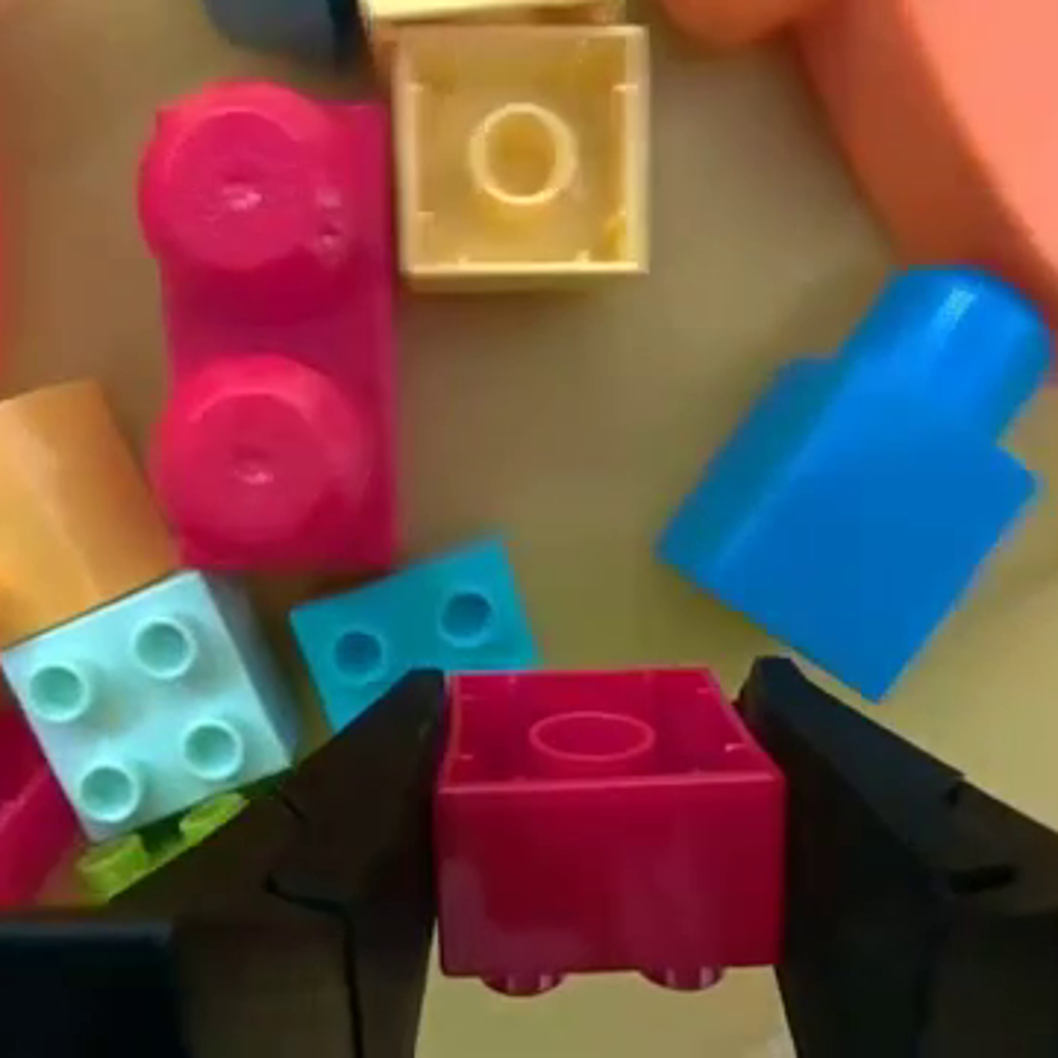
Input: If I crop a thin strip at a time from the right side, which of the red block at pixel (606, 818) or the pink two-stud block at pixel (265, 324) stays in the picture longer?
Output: the pink two-stud block
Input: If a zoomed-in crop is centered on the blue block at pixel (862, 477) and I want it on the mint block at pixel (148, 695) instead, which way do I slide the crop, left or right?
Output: left
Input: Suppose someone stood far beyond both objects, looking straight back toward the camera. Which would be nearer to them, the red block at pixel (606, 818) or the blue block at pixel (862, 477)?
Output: the blue block
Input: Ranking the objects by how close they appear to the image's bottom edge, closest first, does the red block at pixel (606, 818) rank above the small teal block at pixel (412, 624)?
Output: yes
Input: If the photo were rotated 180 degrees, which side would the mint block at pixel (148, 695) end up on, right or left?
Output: right
